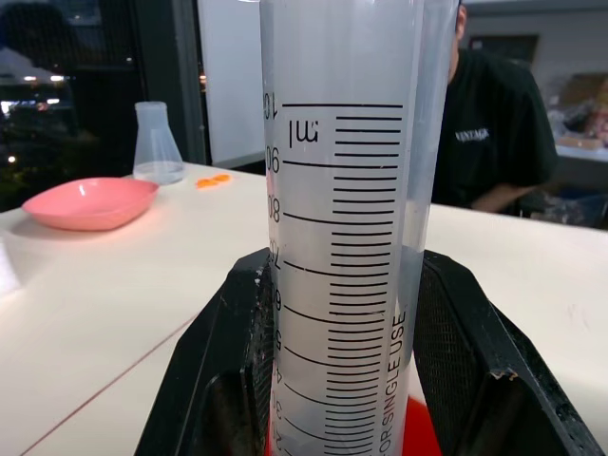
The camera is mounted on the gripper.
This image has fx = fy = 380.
distance camera point 206,120
Reply in plain English.
=> The camera is 111.6 centimeters from point 206,120.
Could you estimate how far point 514,110 is from the camera? Reply in plain English.
=> 87.1 centimeters.
I want to know how far point 541,162 is from the camera. Reply in plain English.
=> Its depth is about 90.5 centimeters.
What's the distance from my viewpoint to point 359,213? Reply in plain English.
=> Roughly 6.9 centimeters from the viewpoint.
What's the depth to point 303,261? Reply in plain English.
=> Estimated at 7.6 centimeters.
